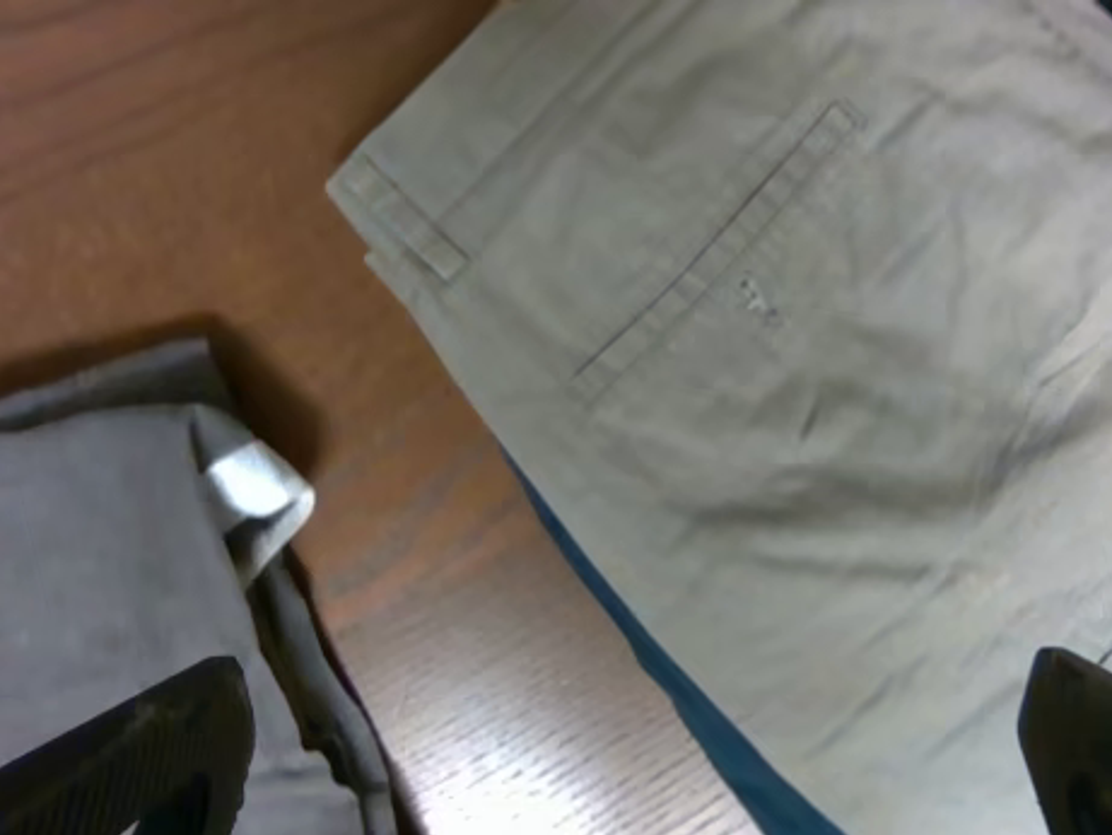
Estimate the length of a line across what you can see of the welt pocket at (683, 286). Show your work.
Real size ≈ 13.8 cm
Edge pixels: (580, 395), (853, 109)
Size in pixels = √((853 − 580)² + (395 − 109)²) = 395 px
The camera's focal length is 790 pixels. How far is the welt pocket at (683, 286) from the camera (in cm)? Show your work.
Distance from the camera = focal length × real size ÷ size in pixels = 790 × 13.8 ÷ 395 = 27.6 cm
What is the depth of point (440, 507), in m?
0.296
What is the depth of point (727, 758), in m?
0.306
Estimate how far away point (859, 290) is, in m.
0.281
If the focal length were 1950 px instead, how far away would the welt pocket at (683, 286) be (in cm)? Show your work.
Distance from the camera = focal length × real size ÷ size in pixels = 1950 × 13.8 ÷ 395 = 68.1 cm
